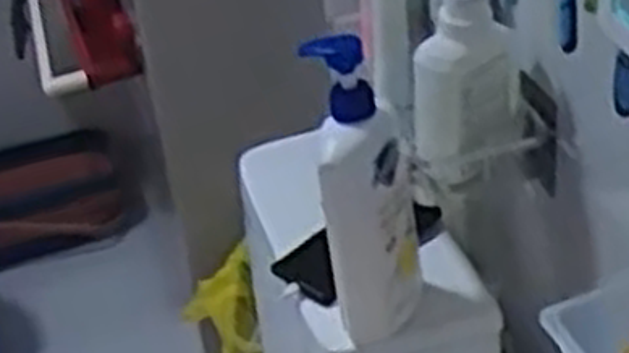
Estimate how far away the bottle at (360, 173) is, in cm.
104.1
